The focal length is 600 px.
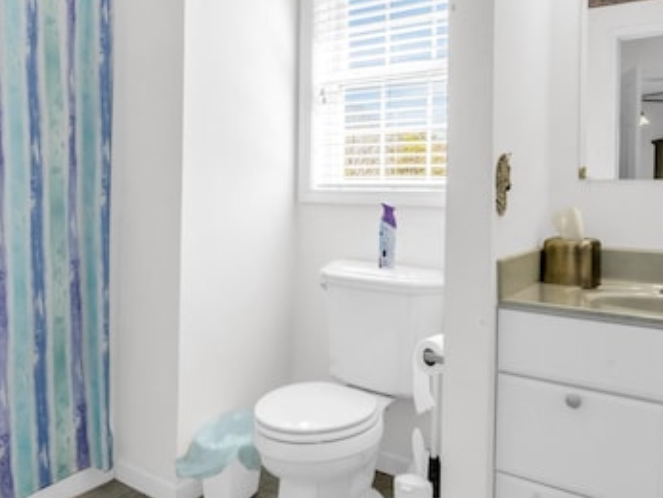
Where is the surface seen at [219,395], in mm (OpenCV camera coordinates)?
(-438, 554, 2325)

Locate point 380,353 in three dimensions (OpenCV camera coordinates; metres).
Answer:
(0.16, 0.36, 2.19)

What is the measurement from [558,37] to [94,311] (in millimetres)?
1910

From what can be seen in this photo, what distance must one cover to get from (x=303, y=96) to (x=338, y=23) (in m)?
0.34

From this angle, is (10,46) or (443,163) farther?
(443,163)

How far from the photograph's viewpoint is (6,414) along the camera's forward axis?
2.00 metres

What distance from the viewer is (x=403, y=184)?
94.7 inches

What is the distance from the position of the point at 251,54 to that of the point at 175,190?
0.66 m

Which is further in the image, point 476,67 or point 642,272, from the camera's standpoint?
point 642,272

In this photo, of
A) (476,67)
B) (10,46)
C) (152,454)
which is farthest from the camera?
(152,454)

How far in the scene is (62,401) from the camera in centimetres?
218

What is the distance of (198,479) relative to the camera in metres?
2.25

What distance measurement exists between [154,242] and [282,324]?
2.44 ft

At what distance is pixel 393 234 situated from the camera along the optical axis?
2294mm

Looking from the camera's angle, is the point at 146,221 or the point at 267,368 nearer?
the point at 146,221

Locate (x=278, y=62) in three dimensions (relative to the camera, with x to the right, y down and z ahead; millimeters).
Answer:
(-227, -793, 2460)

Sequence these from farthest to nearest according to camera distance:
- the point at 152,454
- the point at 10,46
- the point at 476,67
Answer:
the point at 152,454 > the point at 10,46 > the point at 476,67

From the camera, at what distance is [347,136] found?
8.30 ft

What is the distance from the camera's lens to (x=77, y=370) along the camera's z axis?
2215 mm

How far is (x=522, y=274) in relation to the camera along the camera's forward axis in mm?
1769

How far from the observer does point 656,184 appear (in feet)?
6.37

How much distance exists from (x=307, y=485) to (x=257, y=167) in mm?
1177

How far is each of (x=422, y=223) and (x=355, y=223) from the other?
29 centimetres
